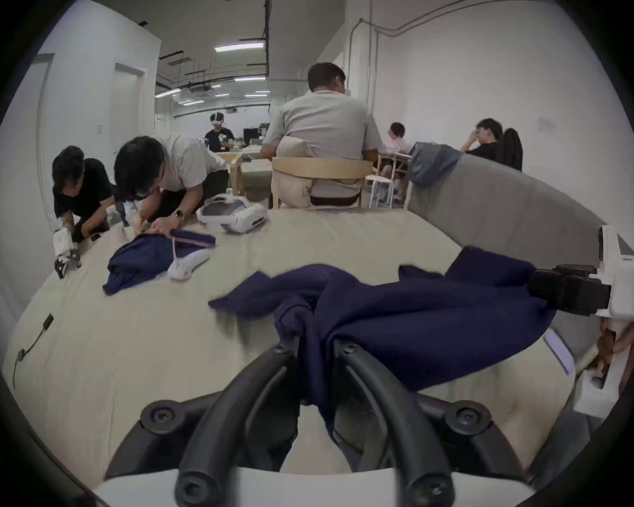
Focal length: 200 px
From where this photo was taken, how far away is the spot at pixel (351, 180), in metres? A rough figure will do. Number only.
0.93

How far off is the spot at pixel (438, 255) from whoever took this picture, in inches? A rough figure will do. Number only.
25

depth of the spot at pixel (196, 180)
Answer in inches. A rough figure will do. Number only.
31

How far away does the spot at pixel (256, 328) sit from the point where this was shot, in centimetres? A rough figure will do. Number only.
35

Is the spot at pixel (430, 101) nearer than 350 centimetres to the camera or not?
Yes

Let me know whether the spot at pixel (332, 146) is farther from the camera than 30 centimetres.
Yes

